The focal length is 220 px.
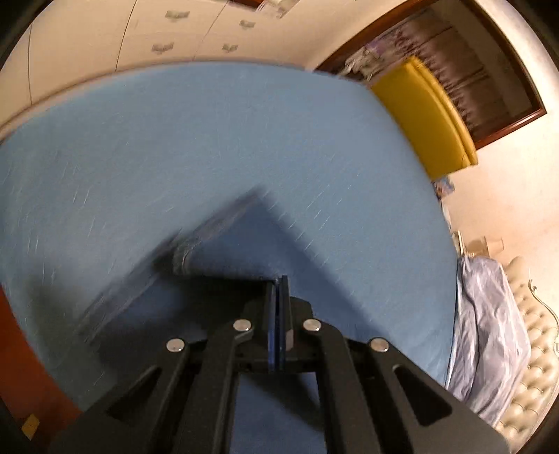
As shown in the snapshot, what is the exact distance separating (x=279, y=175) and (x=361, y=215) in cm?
21.9

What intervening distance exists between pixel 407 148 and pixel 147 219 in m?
1.41

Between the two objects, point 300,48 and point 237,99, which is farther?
point 300,48

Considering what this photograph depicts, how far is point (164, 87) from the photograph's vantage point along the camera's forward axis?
0.24 metres

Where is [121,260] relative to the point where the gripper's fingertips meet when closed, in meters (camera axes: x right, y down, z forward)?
(-0.152, -0.007, 0.034)

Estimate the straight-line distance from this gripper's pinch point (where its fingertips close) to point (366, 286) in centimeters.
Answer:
31.4

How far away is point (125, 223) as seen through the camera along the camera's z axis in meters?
0.18

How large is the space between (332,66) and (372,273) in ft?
7.47

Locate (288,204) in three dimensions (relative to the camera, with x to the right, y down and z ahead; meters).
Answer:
(0.012, -0.041, 0.324)

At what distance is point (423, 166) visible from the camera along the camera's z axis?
4.137 ft

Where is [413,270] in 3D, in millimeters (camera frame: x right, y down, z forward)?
(413, 122, 568)

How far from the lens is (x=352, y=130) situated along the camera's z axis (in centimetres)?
58.9

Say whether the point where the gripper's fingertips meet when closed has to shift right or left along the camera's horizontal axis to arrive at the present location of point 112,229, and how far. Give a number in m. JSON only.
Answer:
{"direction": "left", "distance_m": 0.167}

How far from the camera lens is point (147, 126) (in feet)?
0.72

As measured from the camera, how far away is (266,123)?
35.6 cm

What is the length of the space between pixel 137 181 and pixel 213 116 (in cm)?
16.4

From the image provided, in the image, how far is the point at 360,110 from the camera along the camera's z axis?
29.04 inches

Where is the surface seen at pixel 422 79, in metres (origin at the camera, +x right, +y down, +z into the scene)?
(0.894, -0.957, 0.876)

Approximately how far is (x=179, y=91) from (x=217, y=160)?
146 millimetres

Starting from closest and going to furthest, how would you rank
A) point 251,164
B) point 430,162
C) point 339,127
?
1. point 251,164
2. point 339,127
3. point 430,162

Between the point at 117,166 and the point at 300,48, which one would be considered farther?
the point at 300,48

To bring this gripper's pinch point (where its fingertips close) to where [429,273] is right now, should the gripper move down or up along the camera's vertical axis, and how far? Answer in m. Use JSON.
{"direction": "down", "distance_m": 0.131}

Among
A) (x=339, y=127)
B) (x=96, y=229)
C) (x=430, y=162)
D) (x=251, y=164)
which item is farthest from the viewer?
(x=430, y=162)

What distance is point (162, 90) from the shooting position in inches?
9.55

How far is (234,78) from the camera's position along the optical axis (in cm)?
34.8

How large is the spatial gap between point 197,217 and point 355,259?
290mm

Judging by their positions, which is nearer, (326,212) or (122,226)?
(122,226)
